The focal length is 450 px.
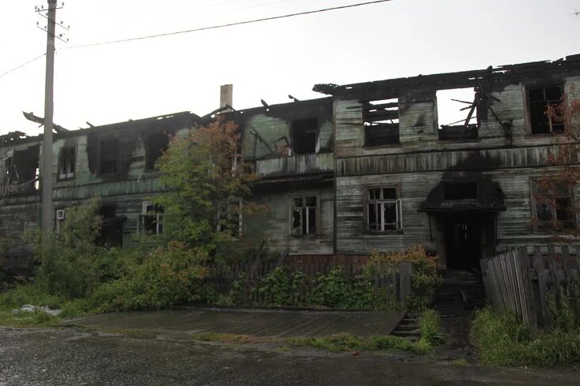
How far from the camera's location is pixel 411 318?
10081 millimetres

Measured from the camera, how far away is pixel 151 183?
23.4 m

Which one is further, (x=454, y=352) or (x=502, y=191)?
(x=502, y=191)

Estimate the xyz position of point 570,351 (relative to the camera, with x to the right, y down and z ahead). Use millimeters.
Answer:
(3539, 2006, 5644)

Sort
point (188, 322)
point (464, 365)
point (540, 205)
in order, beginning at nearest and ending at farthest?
point (464, 365)
point (188, 322)
point (540, 205)

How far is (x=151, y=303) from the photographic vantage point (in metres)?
12.4

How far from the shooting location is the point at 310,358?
651cm

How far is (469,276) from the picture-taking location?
15.7 m

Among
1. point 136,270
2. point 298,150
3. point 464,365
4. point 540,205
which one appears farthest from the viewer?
point 298,150

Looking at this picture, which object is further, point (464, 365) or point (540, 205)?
point (540, 205)

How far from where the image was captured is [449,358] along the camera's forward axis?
20.9 ft

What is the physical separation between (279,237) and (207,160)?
19.6ft

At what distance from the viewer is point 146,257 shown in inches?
547

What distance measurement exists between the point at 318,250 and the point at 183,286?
778 cm

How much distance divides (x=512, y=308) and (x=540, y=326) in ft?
3.44

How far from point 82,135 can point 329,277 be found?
65.3 feet

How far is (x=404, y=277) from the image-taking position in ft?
36.8

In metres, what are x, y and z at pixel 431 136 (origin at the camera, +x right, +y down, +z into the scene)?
(5.65, -2.25, 17.96)

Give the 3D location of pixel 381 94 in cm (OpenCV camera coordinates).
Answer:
(384, -417, 1897)

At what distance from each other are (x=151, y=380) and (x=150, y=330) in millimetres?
4007

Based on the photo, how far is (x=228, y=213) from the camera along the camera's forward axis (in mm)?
15908

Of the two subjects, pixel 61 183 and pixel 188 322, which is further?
pixel 61 183

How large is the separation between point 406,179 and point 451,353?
11.8m
